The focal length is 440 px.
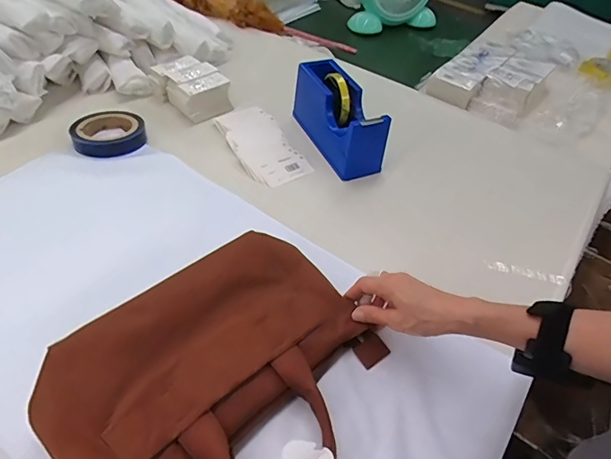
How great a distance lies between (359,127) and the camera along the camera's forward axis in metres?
0.65

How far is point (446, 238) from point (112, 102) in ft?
2.17

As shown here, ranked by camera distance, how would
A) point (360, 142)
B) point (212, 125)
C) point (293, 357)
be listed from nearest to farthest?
point (293, 357) < point (360, 142) < point (212, 125)

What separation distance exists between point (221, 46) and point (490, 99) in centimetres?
56.4

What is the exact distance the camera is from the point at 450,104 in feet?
2.88

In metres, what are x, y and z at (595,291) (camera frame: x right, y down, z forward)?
(0.545, 0.116, 0.820)

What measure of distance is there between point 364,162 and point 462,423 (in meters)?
0.41

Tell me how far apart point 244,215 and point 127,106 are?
37.9 cm

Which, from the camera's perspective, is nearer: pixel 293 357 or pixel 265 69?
pixel 293 357

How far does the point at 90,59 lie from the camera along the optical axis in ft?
2.66

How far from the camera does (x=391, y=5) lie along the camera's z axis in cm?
115.5

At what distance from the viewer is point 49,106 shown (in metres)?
0.76

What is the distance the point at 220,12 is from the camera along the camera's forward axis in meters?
1.07

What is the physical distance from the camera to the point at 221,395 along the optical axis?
0.41m

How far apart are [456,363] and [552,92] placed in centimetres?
69.9

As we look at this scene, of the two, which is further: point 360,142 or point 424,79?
point 424,79

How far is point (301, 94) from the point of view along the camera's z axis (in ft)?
2.54

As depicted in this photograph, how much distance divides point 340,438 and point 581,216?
29.76 inches

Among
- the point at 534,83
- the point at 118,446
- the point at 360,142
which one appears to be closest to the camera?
the point at 118,446

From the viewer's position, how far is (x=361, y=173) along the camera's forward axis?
0.72 metres

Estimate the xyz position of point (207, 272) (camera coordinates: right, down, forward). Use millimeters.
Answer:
(-104, 46, 468)

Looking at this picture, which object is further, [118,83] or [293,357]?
[118,83]

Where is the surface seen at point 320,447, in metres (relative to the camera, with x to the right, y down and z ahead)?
(0.014, 0.200, 0.401)
